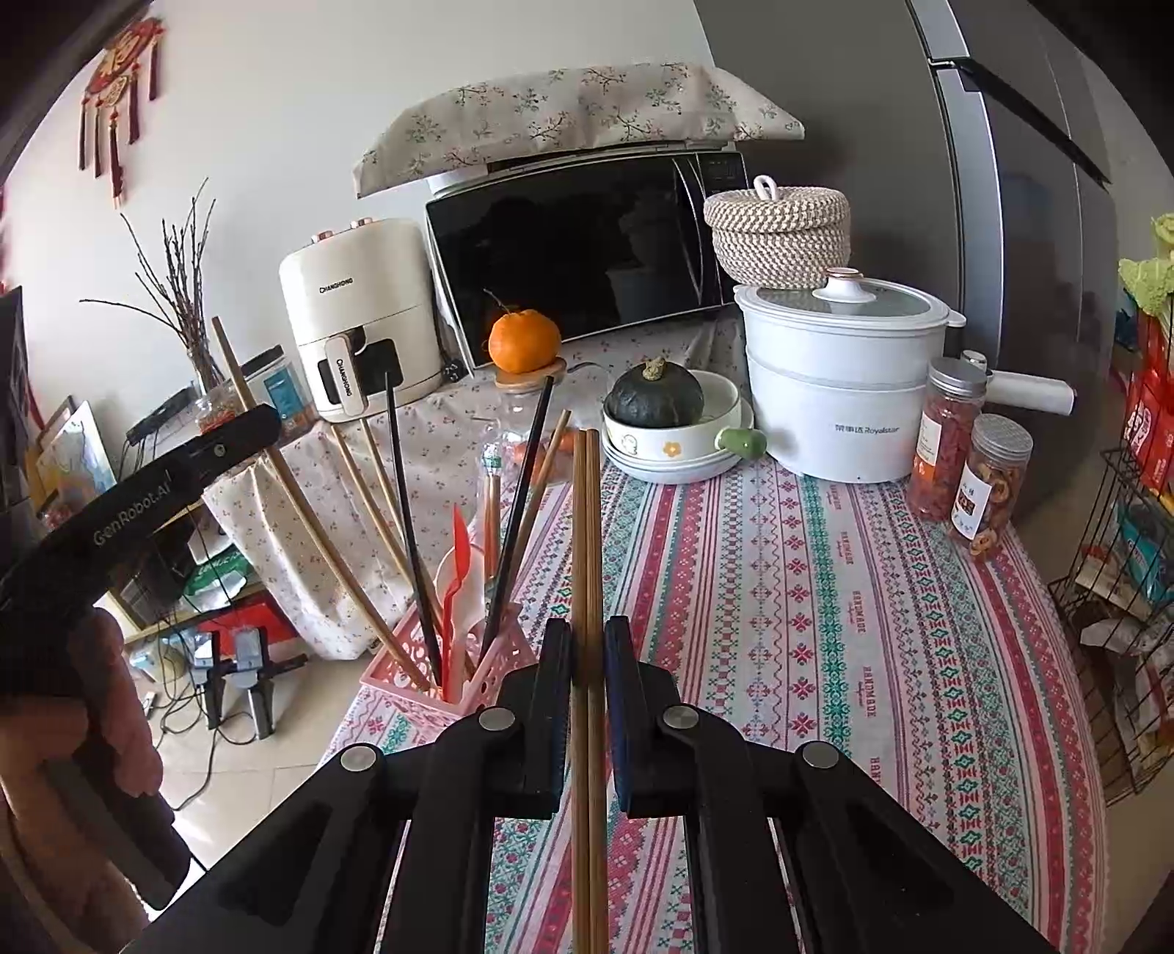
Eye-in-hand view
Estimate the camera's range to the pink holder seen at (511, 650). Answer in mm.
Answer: Roughly 247 mm
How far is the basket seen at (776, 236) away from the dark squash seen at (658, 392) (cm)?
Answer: Roughly 20.7 cm
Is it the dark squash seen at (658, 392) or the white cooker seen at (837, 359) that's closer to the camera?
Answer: The white cooker
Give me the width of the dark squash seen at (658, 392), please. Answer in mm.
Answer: Roughly 96 mm
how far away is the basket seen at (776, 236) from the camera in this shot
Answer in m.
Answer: Roughly 0.355 m
